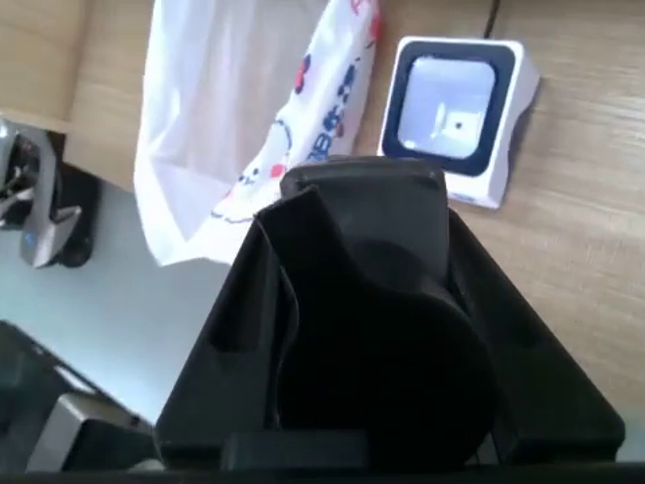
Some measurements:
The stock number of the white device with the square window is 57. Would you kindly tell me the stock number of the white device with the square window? The stock number of the white device is 57.
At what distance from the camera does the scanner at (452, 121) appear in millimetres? 319 mm
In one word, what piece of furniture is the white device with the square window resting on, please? Table
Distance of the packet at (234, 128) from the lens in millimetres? 466 mm
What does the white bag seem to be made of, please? It seems to be made of thin plastic.
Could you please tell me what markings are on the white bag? Red and blue printing
